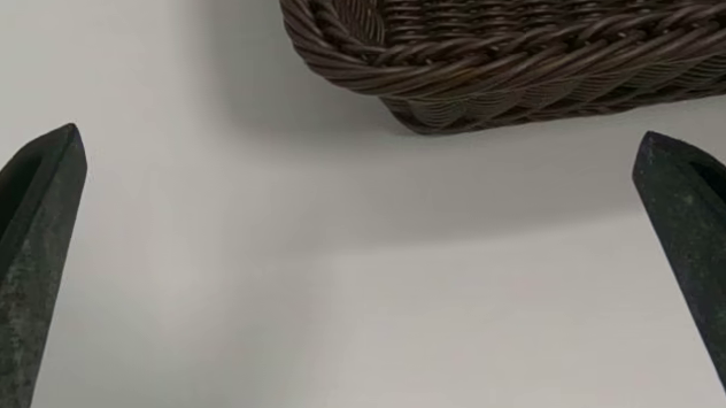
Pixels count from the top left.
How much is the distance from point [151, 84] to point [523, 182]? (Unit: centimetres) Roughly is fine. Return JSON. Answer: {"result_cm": 18}
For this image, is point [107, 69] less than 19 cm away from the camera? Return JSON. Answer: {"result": false}
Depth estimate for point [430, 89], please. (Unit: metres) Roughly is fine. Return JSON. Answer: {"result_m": 0.23}
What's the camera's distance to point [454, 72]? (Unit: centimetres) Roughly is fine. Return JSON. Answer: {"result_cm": 22}
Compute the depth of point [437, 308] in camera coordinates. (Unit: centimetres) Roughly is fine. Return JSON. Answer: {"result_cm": 30}
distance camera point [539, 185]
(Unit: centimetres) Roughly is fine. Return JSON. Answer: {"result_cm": 31}
